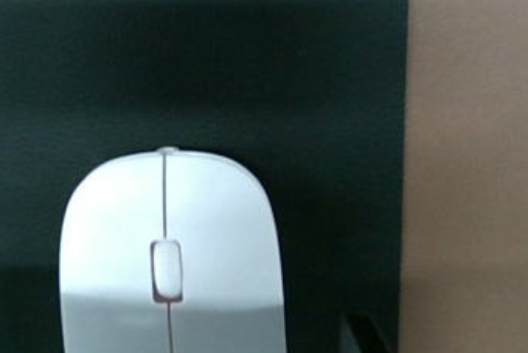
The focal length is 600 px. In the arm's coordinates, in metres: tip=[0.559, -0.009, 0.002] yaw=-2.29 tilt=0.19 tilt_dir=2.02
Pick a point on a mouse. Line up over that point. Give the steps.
Mouse: pixel (171, 319)
Where the gripper would land: (164, 327)
Offset right in the image ~ 0.002 m
Offset up in the image ~ 0.005 m
Image right, in the arm's axes = (cos(yaw), sin(yaw)) = (cos(-2.29), sin(-2.29)) = (-0.659, -0.752)
Image up, in the arm's axes = (-sin(yaw), cos(yaw)) = (0.752, -0.659)
Move = offset right * image right + offset up * image up = 0.002 * (-0.659, -0.752) + 0.005 * (0.752, -0.659) = (0.002, -0.005) m
Goal = tip + move = (0.559, -0.009) + (0.002, -0.005) = (0.561, -0.014) m
Length of the move = sqrt(0.002**2 + (-0.005)**2) = 0.005 m
Lined up already (within 0.02 m)? 0.005 < 0.02, so yes
